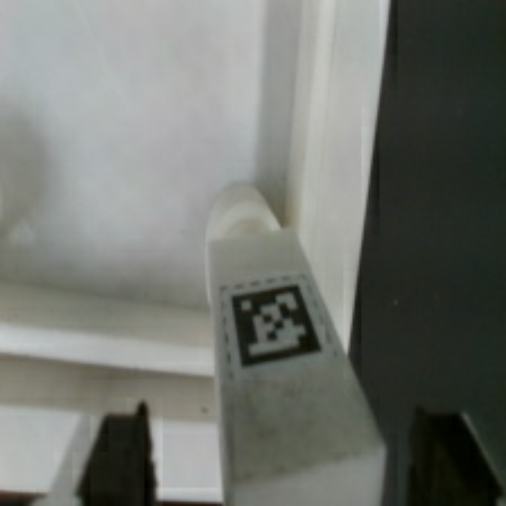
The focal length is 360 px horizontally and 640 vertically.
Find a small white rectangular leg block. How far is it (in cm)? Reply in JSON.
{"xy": [297, 425], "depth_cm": 7.4}
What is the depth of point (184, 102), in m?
0.149
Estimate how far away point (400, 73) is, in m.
0.169
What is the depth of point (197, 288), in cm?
16.1
